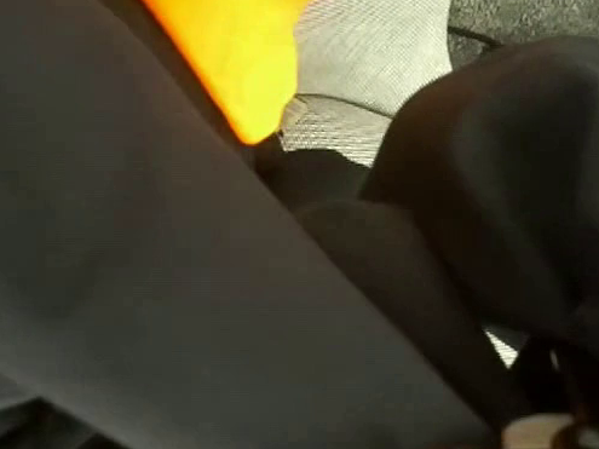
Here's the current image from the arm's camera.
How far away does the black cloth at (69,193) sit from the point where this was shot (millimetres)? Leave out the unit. 146
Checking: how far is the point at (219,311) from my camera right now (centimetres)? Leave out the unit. 14.7
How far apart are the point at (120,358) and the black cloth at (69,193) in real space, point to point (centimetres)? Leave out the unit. 2.7
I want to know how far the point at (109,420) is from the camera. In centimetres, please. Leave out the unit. 15.0
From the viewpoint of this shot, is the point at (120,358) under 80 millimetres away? Nope.
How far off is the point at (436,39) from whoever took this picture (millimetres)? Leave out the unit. 587
